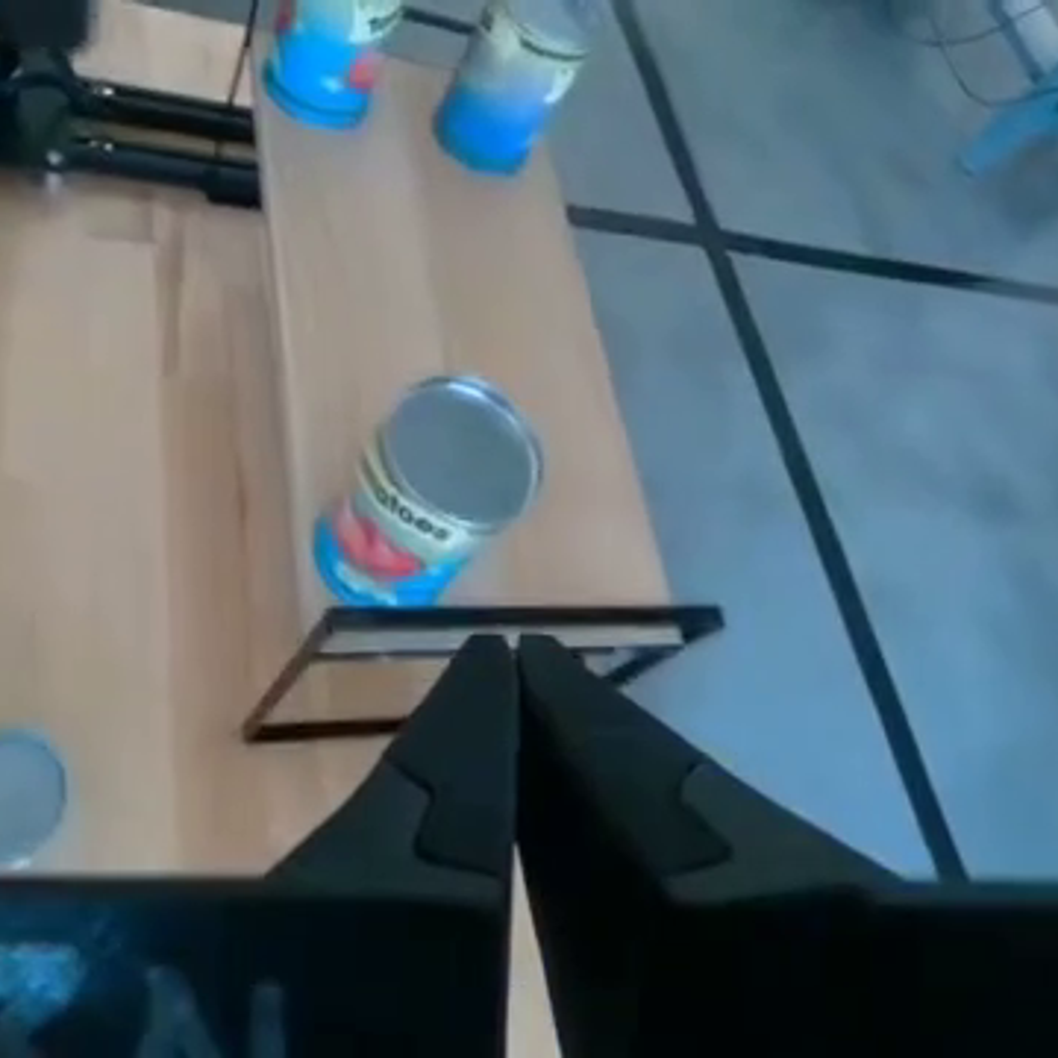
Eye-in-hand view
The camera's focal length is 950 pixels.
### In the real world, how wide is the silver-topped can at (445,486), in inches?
2.3 inches.

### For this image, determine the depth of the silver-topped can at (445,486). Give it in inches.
14.4 inches.

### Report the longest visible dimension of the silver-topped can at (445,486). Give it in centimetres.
11.5 centimetres.

